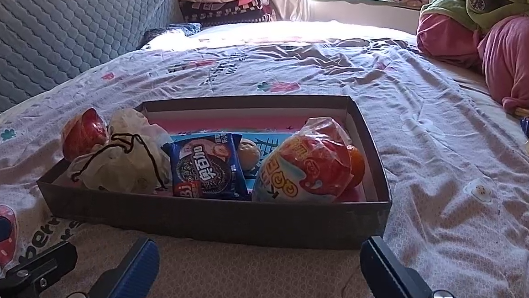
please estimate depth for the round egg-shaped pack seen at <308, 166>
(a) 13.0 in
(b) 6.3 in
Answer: b
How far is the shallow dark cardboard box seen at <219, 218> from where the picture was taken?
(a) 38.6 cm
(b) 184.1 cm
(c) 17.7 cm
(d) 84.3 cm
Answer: c
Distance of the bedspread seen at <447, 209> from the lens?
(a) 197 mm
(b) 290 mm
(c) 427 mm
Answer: a
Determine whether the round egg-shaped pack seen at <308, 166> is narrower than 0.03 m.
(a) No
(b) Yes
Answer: a
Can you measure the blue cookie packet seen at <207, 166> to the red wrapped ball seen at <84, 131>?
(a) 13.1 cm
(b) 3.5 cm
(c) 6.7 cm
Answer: a
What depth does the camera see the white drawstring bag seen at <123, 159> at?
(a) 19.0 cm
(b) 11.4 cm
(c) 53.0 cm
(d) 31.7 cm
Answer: a
